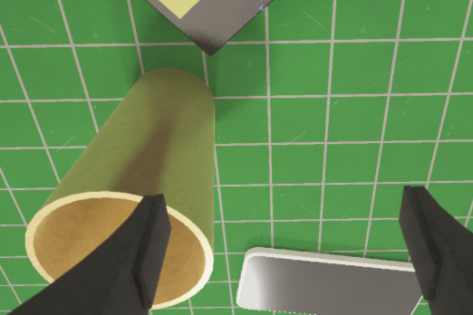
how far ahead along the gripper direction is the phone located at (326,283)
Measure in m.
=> 0.152 metres.
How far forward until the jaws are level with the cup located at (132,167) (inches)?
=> 2.2 inches.
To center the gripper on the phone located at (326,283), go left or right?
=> Right.
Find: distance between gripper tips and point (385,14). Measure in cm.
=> 16.5 centimetres.
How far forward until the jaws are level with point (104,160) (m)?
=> 0.060 metres.
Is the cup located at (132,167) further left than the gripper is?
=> Yes.
